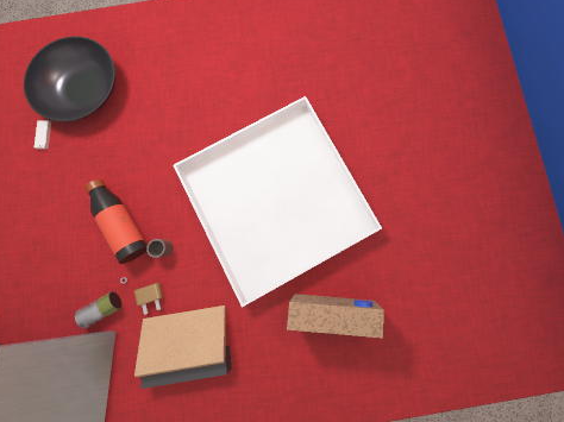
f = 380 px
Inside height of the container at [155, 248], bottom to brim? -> 3.4 centimeters.
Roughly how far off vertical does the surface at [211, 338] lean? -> 63 degrees.
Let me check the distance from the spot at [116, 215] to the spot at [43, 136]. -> 22.7 centimeters.
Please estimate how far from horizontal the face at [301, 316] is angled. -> 0 degrees.
